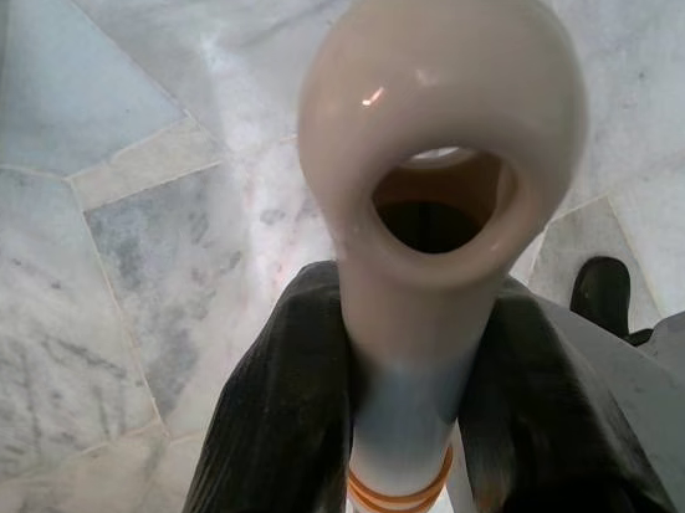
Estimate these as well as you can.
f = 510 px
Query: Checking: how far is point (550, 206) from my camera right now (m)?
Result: 0.070 meters.
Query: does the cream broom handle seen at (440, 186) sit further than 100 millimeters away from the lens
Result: No.
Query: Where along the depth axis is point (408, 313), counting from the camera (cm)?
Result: 6.2 centimeters.
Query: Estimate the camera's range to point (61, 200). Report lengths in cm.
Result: 67.6 centimeters.
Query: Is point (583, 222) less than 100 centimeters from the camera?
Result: Yes.
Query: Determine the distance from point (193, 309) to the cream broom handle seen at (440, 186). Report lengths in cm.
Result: 66.3 centimeters.
